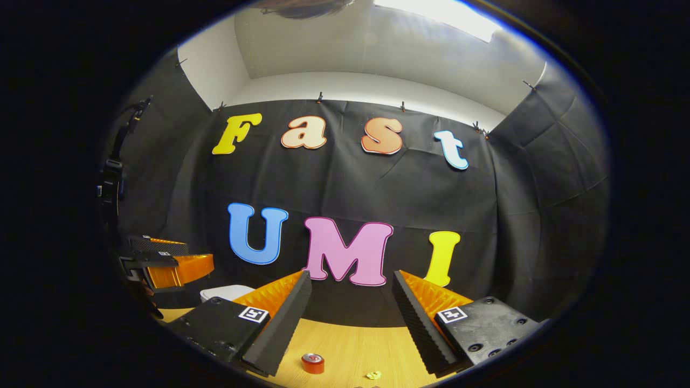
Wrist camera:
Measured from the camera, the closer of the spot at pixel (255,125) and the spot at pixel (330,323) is the spot at pixel (330,323).
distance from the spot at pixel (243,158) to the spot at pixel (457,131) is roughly 1.239 meters
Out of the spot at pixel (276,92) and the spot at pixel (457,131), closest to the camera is the spot at pixel (457,131).
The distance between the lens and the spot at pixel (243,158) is 0.729 meters.
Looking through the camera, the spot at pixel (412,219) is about 0.691 meters away.
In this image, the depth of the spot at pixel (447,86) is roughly 1.409 meters.
